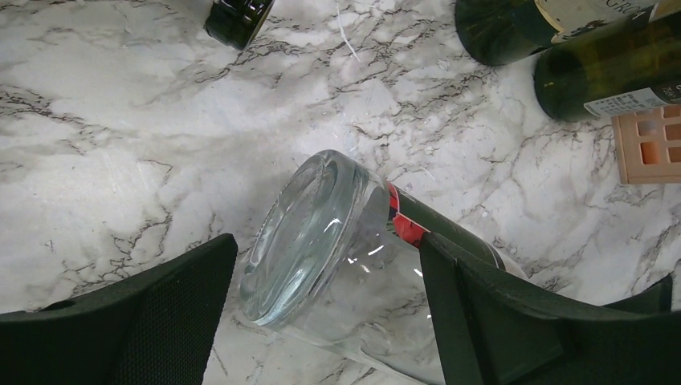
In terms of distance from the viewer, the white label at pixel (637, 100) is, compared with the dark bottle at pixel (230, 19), farther.
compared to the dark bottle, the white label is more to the right in this shot.
